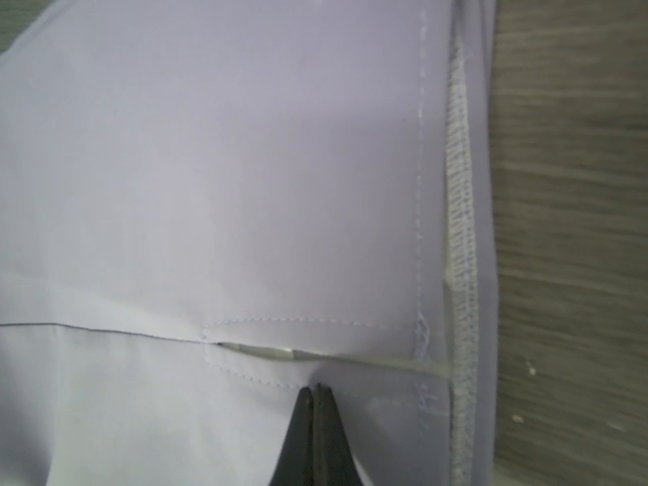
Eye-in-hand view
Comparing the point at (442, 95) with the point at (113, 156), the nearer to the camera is the point at (442, 95).
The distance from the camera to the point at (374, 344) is eight centimetres.
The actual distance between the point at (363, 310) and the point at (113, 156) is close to eleven centimetres.
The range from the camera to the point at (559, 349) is seven centimetres.
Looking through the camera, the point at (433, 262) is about eight centimetres away.
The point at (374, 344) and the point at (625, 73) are nine centimetres apart.
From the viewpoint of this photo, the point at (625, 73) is six centimetres away.
